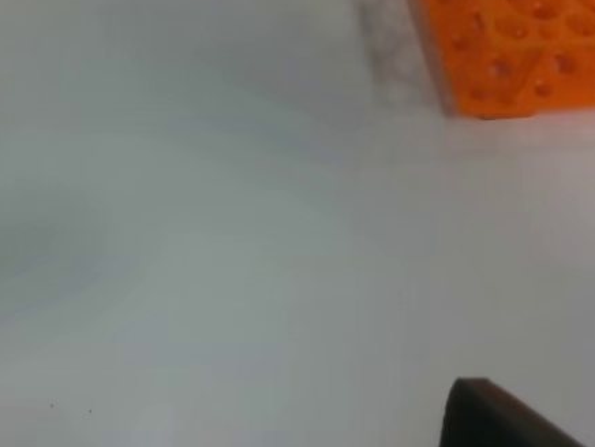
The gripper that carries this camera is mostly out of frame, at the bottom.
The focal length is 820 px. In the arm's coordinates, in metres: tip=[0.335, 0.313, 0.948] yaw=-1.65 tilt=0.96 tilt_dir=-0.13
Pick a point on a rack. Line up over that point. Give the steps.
Rack: at (509, 8)
Where the gripper would land: below the image
Error right in the image ~ 0.176 m
Error up in the image ~ 0.276 m
Image right, in the arm's axes = (cos(yaw), sin(yaw)) = (cos(-1.65), sin(-1.65)) = (-0.079, -0.997)
Image up, in the arm's axes = (-sin(yaw), cos(yaw)) = (0.997, -0.079)
Move = error right * image right + error up * image up = 0.176 * (-0.079, -0.997) + 0.276 * (0.997, -0.079) = (0.261, -0.197) m
Goal = tip + move = (0.335, 0.313) + (0.261, -0.197) = (0.596, 0.116) m
Distance to move = sqrt(0.261**2 + (-0.197)**2) = 0.327 m
Lined up before moving (within 0.02 m)? 0.327 >= 0.02, so no
